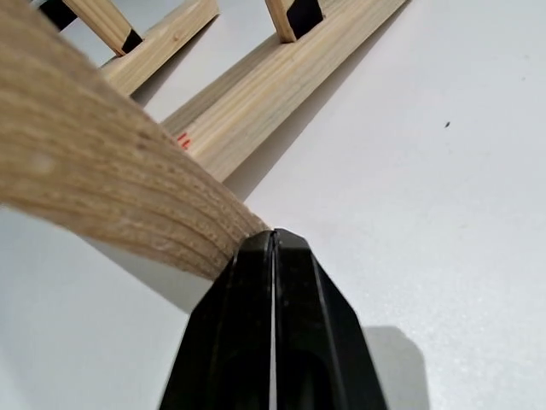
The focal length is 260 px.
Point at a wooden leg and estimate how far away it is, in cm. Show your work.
Pixel: (88, 164)
Endpoints: (38, 216), (139, 107)
Apparent size = sqrt((139 - 38)**2 + (216 - 107)**2) = 149 px
Physical size ~ 3.4 cm
Depth = focal length * physical size / apparent size = 260 * 3.4 / 149 = 5.9 cm
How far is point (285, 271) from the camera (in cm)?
7.0
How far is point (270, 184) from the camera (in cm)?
13.1
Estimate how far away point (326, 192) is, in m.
0.119
